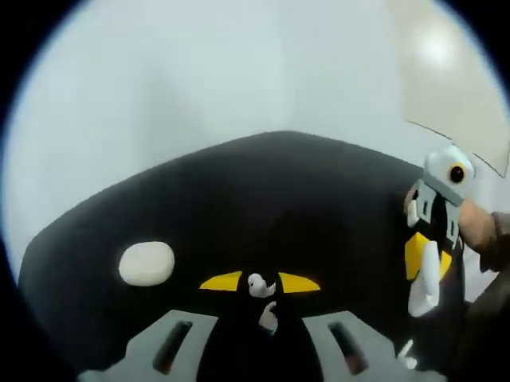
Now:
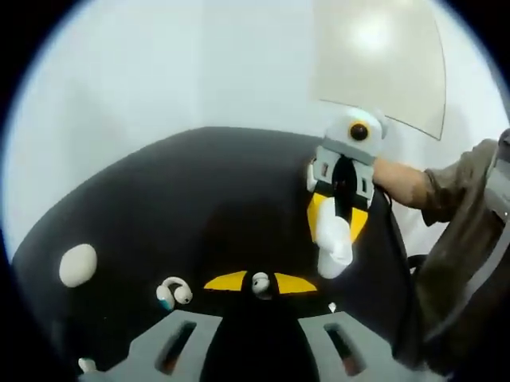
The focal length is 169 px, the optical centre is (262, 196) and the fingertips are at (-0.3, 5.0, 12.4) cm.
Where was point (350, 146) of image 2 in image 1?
[447, 186]
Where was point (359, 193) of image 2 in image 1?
[448, 237]
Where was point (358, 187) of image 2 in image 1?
[448, 229]
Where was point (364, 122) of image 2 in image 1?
[462, 165]
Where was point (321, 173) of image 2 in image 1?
[422, 210]
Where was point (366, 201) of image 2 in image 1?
[451, 245]
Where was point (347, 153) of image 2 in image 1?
[442, 193]
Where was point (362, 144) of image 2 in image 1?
[457, 186]
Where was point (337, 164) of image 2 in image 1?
[434, 202]
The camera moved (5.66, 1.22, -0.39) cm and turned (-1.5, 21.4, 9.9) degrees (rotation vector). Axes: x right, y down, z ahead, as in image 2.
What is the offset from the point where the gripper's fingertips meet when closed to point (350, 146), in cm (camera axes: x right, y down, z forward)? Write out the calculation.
Same point in image 1: (447, 186)
Lens distortion: too large to triangulate
Depth ≈ 18.8 cm
Right of the camera ≈ 11.2 cm
Down from the camera ≈ -6.4 cm
From the fingertips = (right, down, depth) − fingertips = (11.2, -6.4, 18.8) − (-0.3, 5.0, 12.4) = (11.5, -11.4, 6.4) cm
Would closing now pinch that exact spot? no
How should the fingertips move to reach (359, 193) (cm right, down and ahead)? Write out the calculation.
Same point in image 1: (448, 237)
Lens distortion: too large to triangulate
Depth ≈ 17.1 cm
Right of the camera ≈ 11.2 cm
Down from the camera ≈ -0.3 cm
From the fingertips = (right, down, depth) − fingertips = (11.2, -0.3, 17.1) − (-0.3, 5.0, 12.4) = (11.5, -5.3, 4.7) cm
Would closing now pinch that exact spot? no
